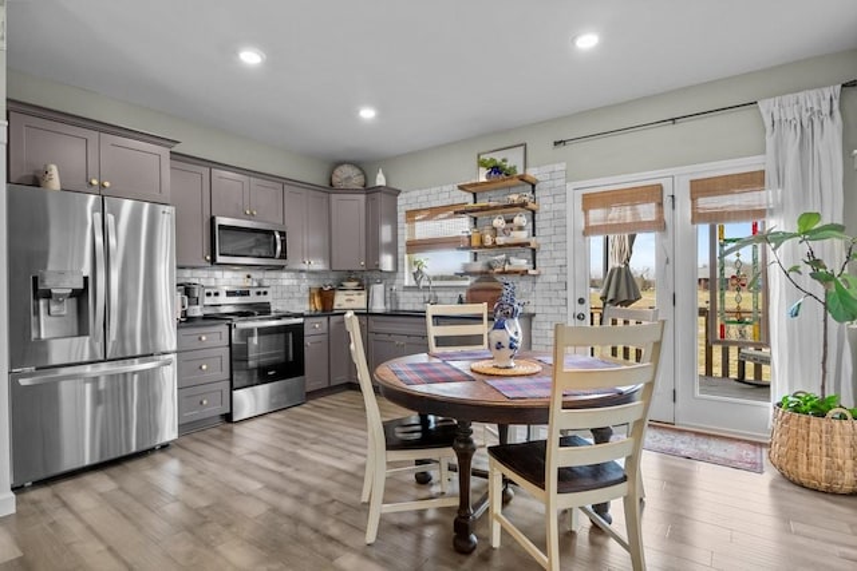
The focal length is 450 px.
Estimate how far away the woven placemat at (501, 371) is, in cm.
217.4
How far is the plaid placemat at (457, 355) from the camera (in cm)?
267.8
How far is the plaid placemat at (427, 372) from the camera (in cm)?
214.5
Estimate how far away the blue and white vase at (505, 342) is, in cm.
219.5
